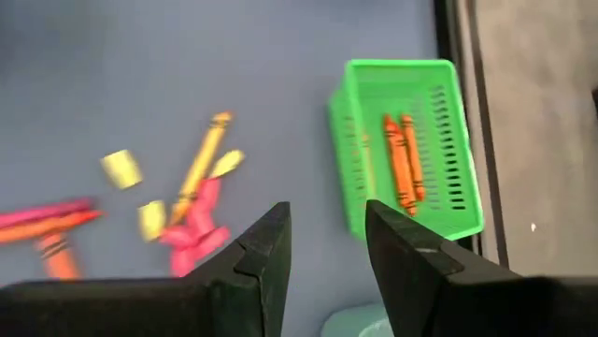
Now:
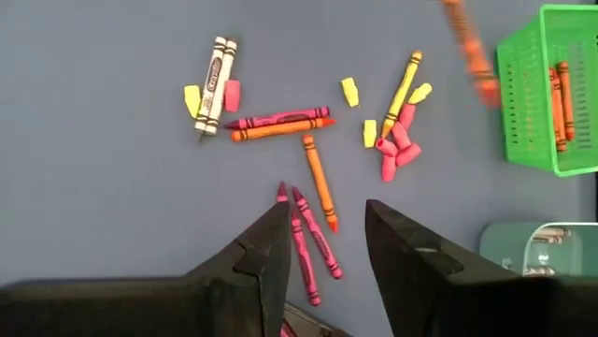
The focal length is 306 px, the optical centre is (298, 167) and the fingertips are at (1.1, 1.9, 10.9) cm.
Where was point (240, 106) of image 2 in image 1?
out of view
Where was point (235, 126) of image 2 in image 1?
out of view
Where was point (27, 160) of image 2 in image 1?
out of view
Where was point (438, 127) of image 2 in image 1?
[257, 202]
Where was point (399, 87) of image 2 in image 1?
[194, 159]
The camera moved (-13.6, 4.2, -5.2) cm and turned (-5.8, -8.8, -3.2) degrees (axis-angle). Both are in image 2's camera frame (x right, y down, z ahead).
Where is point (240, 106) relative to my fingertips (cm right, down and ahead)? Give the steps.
In image 1: out of view, so can't triangulate
Estimated depth ≈ 25.8 cm
Right of the camera = (x - centre x) × depth / focal length = (240 - 298) × 25.8 / 306 = -4.9 cm
Down from the camera = (y - centre y) × depth / focal length = (106 - 167) × 25.8 / 306 = -5.1 cm
Offset = (right, down, depth) - fingertips = (-4.9, -5.1, 25.8) - (1.1, 1.9, 10.9) = (-6.0, -7.0, 14.9) cm
If I closed now, would that point be between the fingertips? no
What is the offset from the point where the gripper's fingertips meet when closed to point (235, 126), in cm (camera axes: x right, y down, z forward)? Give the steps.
In image 1: out of view, so can't triangulate
Estimated depth ≈ 25.2 cm
Right of the camera = (x - centre x) × depth / focal length = (235 - 298) × 25.2 / 306 = -5.2 cm
Down from the camera = (y - centre y) × depth / focal length = (126 - 167) × 25.2 / 306 = -3.4 cm
Offset = (right, down, depth) - fingertips = (-5.2, -3.4, 25.2) - (1.1, 1.9, 10.9) = (-6.3, -5.3, 14.3) cm
If I closed now, would that point be between the fingertips? no
